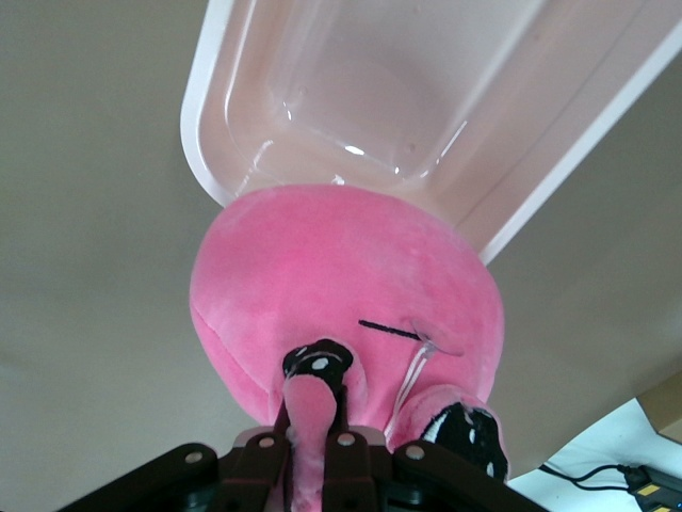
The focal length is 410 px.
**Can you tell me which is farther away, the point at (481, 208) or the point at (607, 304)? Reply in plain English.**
The point at (607, 304) is farther.

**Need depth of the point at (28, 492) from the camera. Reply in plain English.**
The depth is 838mm.

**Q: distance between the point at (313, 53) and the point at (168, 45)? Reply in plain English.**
Looks like 130mm.

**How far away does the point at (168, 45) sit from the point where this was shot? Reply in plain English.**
About 362mm.

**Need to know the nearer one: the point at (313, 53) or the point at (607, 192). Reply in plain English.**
The point at (313, 53), by the look of it.

